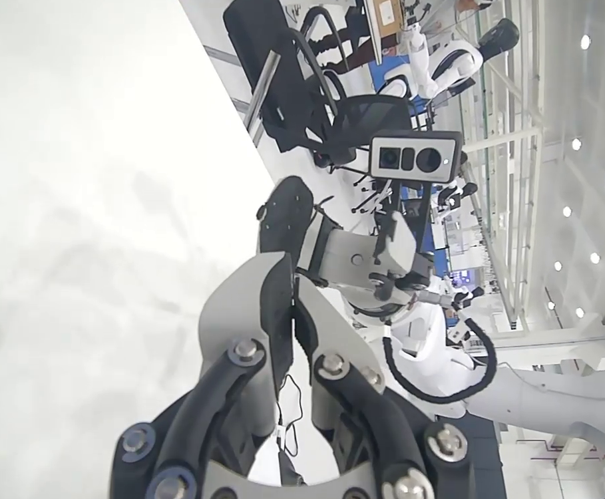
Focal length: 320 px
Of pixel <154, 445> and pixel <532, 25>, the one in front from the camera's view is pixel <154, 445>.
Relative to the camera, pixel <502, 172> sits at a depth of 5.38 m.
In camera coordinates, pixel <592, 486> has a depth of 4.16 m.
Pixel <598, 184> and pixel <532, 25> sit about 2.42 m from each other.
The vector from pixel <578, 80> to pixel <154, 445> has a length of 6.07 m.
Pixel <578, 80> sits 4.27 m from the camera.
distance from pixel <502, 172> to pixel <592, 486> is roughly 5.02 m
